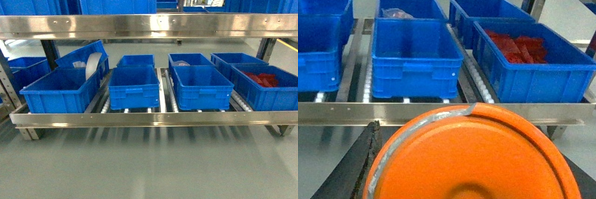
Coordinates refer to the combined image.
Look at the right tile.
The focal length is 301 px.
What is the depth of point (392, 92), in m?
1.102
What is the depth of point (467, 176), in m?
0.063
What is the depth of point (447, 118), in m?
0.067
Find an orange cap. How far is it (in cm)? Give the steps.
Position in the image: (471, 191)
Opposite edges: (367, 178), (574, 178)
Size in the image = 574 - 367 = 207 px
Physical size ≈ 4.5 cm
Distance from the camera = focal length · physical size / size in the image = 301 · 4.5 / 207 = 6.5 cm
